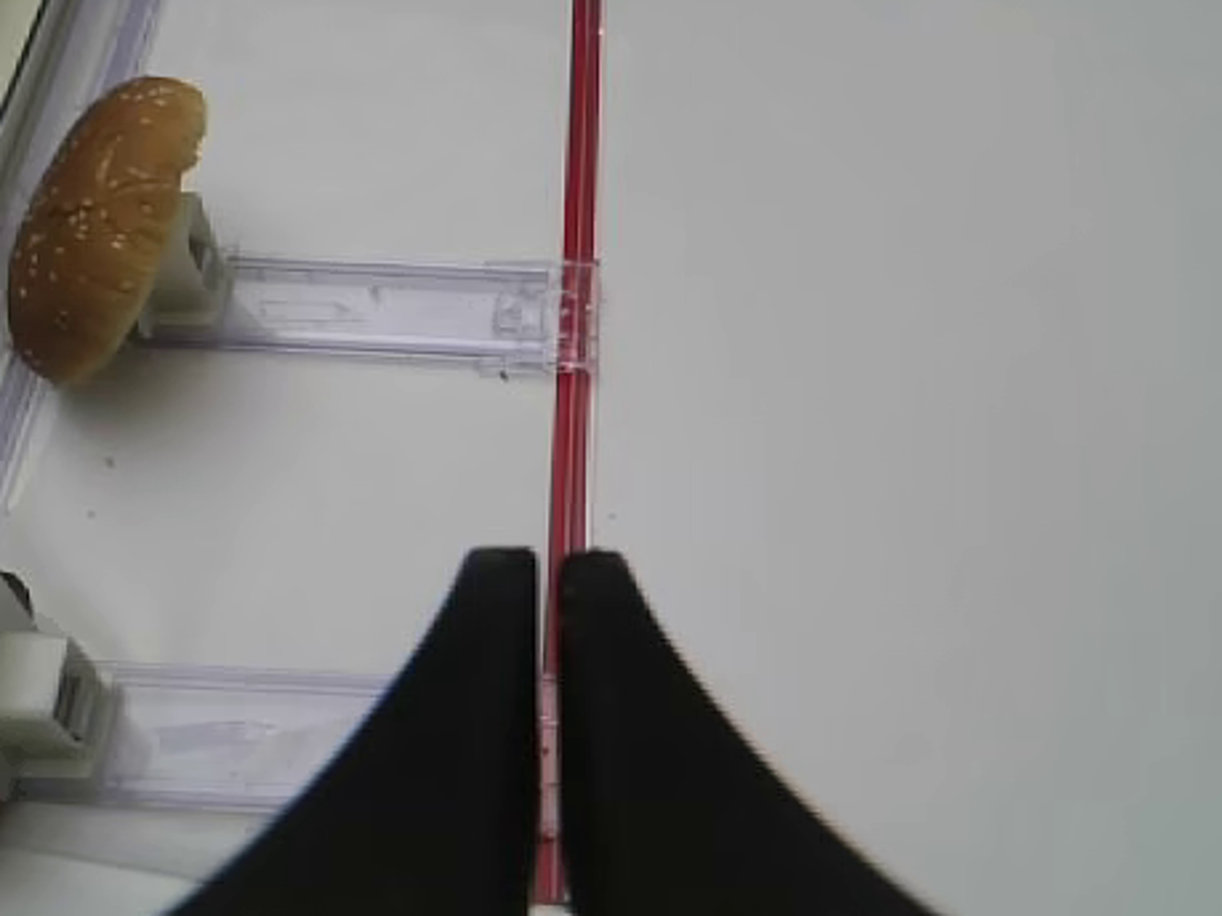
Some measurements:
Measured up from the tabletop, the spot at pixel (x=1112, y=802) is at 0 millimetres.
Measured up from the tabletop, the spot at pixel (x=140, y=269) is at 66 millimetres.
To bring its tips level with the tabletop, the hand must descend 220 millimetres.
